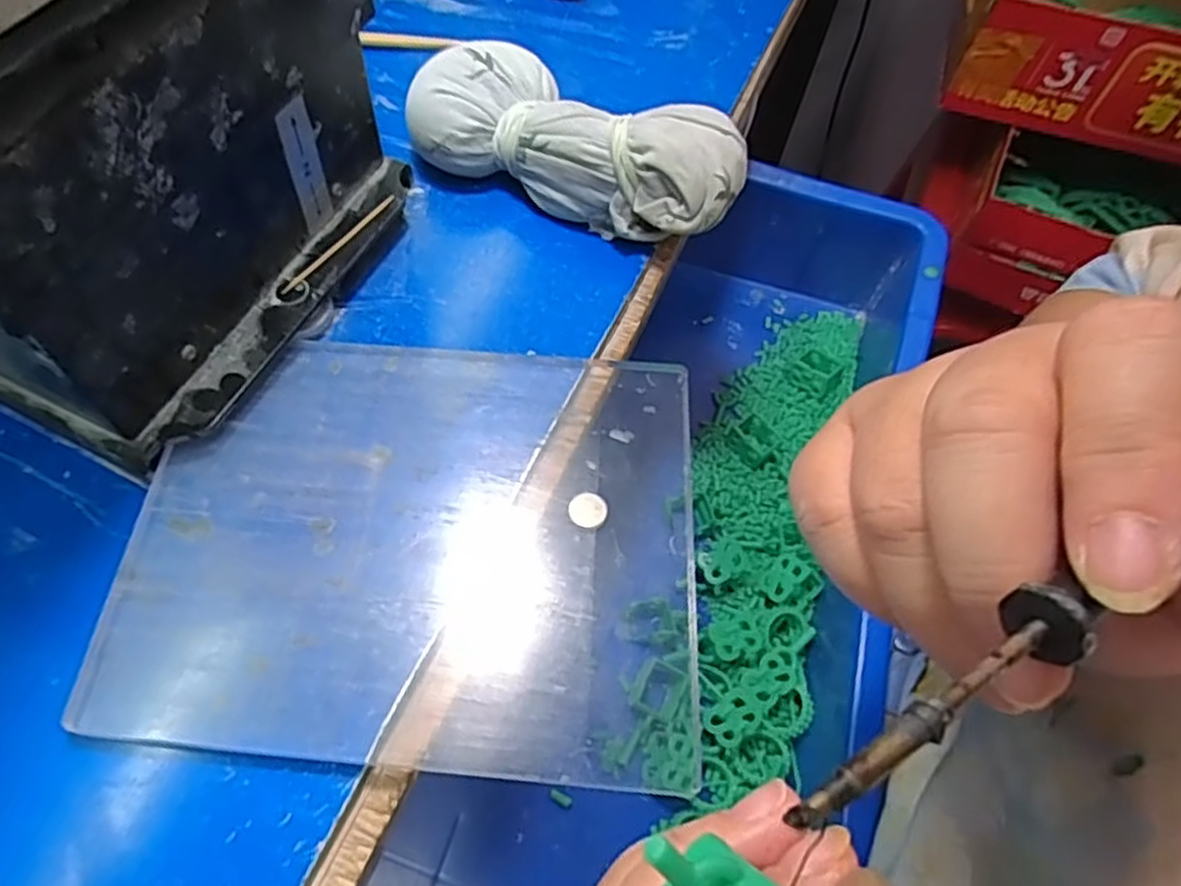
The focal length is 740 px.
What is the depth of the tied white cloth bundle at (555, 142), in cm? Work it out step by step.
Edge pixels: (407, 93), (735, 197)
Physical size ~ 13.6 cm
Size in pixels = sqrt((735 - 407)**2 + (197 - 93)**2) = 344 px
Distance from the camera = focal length * physical size / size in pixels = 740 * 13.6 / 344 = 29.3 cm
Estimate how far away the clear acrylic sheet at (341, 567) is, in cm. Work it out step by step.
Edge pixels: (63, 707), (699, 703)
Physical size ~ 19.6 cm
Size in pixels = sqrt((699 - 63)**2 + (707 - 703)**2) = 636 px
Distance from the camera = focal length * physical size / size in pixels = 740 * 19.6 / 636 = 22.8 cm
